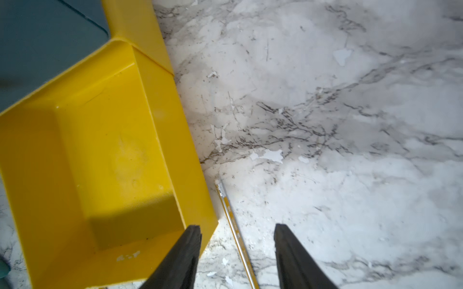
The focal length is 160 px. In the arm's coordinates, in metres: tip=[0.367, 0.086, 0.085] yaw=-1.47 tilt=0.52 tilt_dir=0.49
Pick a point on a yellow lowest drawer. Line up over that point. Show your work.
Yellow lowest drawer: at (106, 188)
Spot straight below the gripper: (249, 196)
Gap right in the image ≈ -0.183 m
Gap up in the image ≈ -0.002 m
Image right, in the arm's axes = (cos(yaw), sin(yaw)) = (cos(-1.47), sin(-1.47)) = (0.101, -0.995)
Image up, in the arm's axes = (-sin(yaw), cos(yaw)) = (0.995, 0.101)
Move = gap right × image right + gap up × image up = -0.183 × (0.101, -0.995) + (-0.002) × (0.995, 0.101) = (-0.020, 0.182) m
Goal = tip + move = (0.367, 0.086) + (-0.020, 0.182) = (0.347, 0.268) m
Length of the move = √((-0.020)² + 0.182²) = 0.183 m
Already lined up (within 0.02 m)? 0.183 ≥ 0.02, so no
